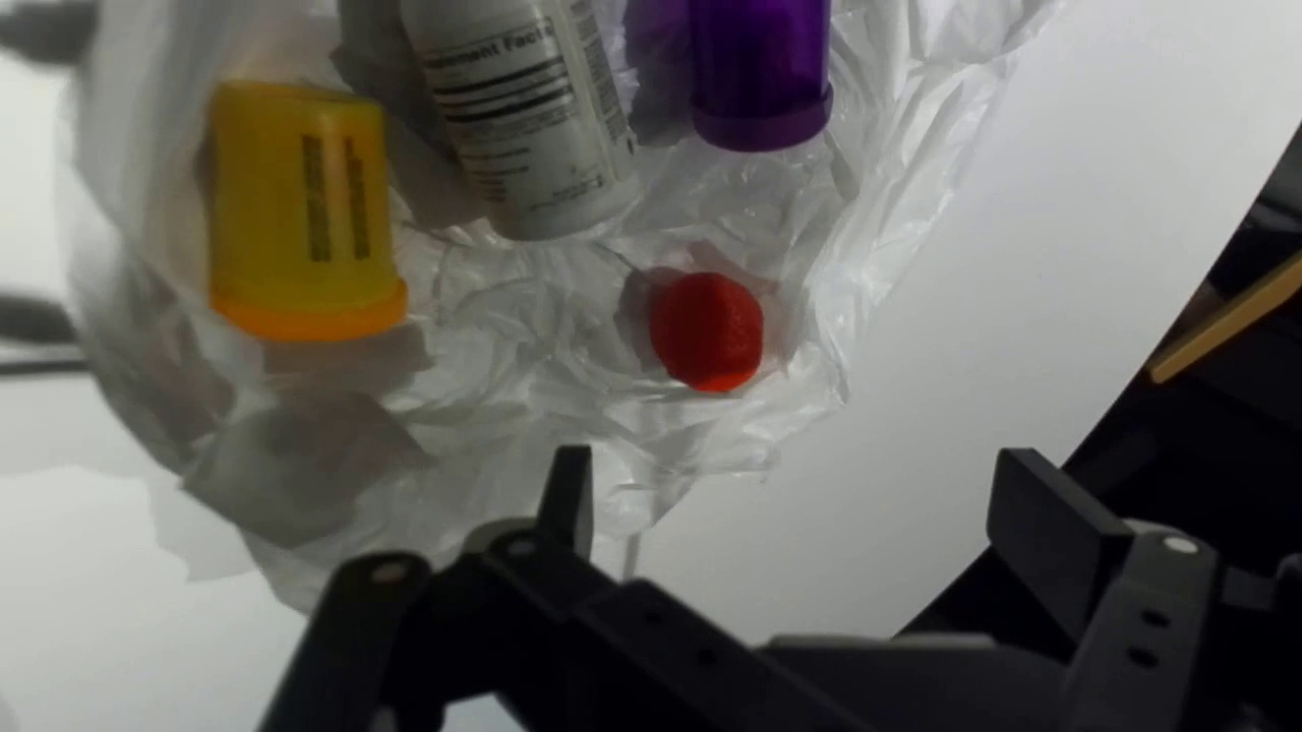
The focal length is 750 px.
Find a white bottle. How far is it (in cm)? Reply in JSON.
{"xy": [529, 123], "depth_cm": 18.3}
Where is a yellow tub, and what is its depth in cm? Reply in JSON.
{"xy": [301, 198], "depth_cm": 17.8}
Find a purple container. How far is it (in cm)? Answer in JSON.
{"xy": [760, 71], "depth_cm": 22.5}
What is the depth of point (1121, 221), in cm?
44.1
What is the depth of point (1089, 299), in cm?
46.7
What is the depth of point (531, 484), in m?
0.268
